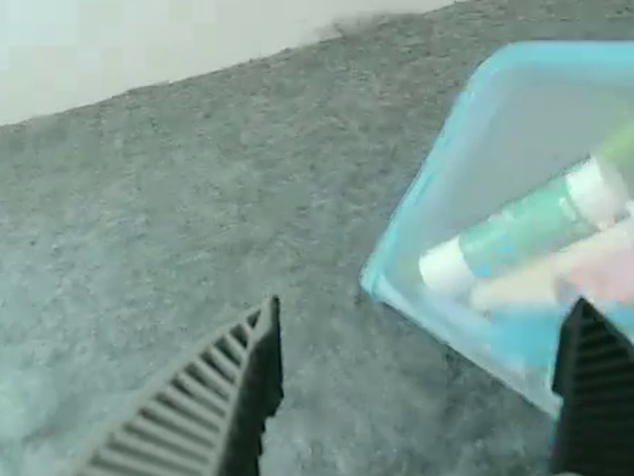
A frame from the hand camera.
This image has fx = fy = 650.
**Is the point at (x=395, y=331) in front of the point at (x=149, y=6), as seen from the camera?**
Yep

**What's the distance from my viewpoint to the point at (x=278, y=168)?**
359 mm

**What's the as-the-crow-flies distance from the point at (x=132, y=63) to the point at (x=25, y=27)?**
73 mm

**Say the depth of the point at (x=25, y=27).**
455 mm

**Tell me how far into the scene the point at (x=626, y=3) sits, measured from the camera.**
389 mm

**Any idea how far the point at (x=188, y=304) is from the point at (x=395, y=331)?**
99 mm

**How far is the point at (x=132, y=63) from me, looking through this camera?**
473 mm

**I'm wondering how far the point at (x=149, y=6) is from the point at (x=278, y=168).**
180 mm

